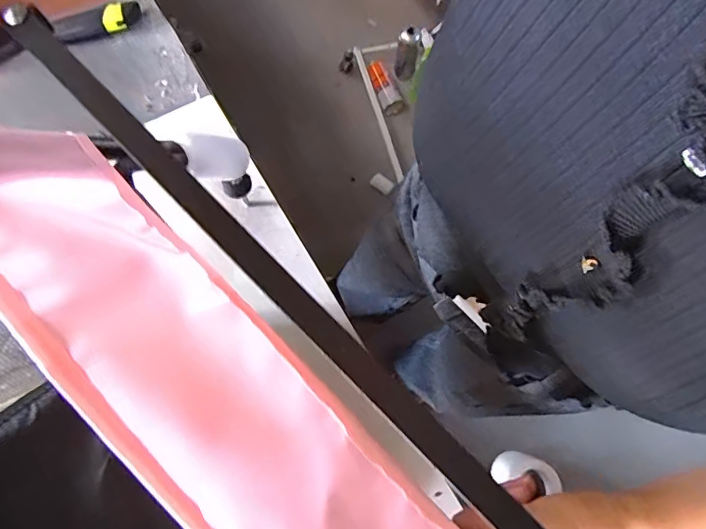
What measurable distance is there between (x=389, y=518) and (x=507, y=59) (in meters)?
0.22

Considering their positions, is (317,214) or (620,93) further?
(317,214)

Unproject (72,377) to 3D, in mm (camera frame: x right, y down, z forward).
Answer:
(-116, 47, 199)

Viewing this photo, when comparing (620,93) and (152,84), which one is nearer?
(620,93)

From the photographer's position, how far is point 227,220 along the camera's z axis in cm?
19.0

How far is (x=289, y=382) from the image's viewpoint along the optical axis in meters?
0.26

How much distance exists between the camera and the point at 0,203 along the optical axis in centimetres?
23.3

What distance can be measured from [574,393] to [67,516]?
17.91 inches

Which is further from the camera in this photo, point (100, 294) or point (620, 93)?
point (100, 294)

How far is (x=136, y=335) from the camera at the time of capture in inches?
8.88

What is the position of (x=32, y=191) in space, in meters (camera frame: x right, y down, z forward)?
(-0.166, -0.038, 0.250)

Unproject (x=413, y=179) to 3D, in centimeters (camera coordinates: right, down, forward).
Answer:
(7.2, -10.1, 57.2)

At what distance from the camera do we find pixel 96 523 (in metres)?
0.42

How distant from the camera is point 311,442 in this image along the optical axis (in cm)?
24.4

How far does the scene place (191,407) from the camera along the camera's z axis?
0.22 m

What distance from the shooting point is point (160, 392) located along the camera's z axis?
218 mm

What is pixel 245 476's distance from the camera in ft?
0.70

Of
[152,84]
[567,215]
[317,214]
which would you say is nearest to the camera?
[567,215]

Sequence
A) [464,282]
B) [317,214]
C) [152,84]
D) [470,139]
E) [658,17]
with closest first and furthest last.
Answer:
1. [658,17]
2. [470,139]
3. [464,282]
4. [152,84]
5. [317,214]

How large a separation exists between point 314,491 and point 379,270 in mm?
472

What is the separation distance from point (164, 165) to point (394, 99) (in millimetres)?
1394

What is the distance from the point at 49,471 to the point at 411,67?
1490mm

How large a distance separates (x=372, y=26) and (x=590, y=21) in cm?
161.8
